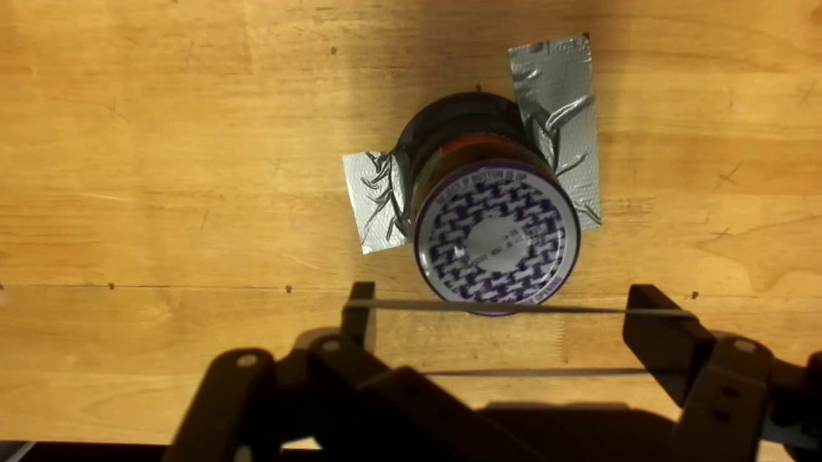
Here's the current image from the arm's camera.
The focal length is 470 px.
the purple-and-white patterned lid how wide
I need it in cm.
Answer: 6.3
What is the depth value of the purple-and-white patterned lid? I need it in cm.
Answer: 17.7
